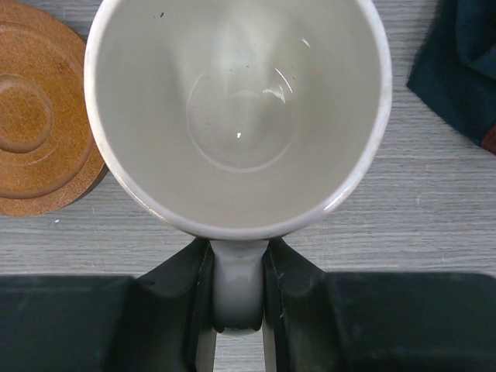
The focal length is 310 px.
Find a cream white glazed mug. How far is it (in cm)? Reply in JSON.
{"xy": [238, 112], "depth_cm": 14.2}
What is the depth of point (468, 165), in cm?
17.5
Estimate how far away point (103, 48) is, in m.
0.080
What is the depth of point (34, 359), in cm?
2.9
